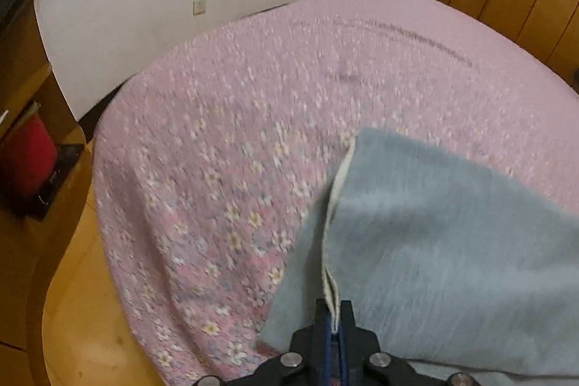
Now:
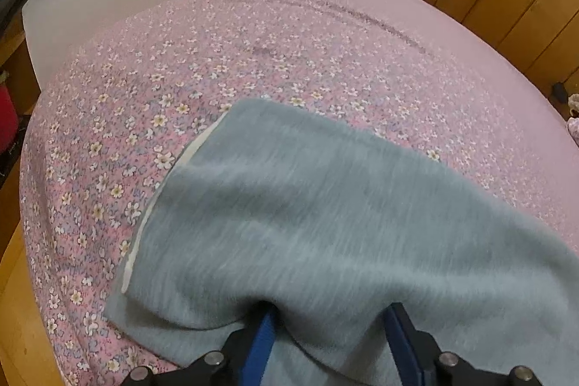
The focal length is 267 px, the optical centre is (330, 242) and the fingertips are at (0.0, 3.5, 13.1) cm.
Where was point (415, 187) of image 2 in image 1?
[506, 204]
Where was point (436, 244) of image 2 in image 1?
[527, 251]
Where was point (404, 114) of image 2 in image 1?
[480, 135]
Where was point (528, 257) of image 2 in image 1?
out of view
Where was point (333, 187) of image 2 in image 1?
[454, 211]
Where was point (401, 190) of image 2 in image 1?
[497, 208]
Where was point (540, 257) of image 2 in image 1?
out of view
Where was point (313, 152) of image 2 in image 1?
[434, 180]
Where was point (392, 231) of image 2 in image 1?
[498, 244]
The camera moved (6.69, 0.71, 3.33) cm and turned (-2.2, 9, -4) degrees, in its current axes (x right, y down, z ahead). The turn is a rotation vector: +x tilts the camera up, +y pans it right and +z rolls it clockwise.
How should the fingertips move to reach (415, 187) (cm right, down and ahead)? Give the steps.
Match in image 1: (506, 204)
Lens distortion: too large to triangulate
Depth by eye: about 15.9 cm
Right of the camera: about 5.4 cm
Down from the camera: about -3.4 cm
Offset = (right, down, depth) - fingertips = (5.4, -3.4, 15.9) - (0.0, 3.5, 13.1) = (5.4, -6.9, 2.8) cm
If I closed now, would that point be between the fingertips? no
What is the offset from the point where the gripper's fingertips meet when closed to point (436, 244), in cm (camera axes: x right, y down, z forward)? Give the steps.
Match in image 1: (527, 251)
Lens distortion: too large to triangulate
Depth by eye: about 15.0 cm
Right of the camera: about 6.3 cm
Down from the camera: about 0.1 cm
Offset = (right, down, depth) - fingertips = (6.3, 0.1, 15.0) - (0.0, 3.5, 13.1) = (6.3, -3.4, 1.9) cm
If I closed now, would that point be between the fingertips? no
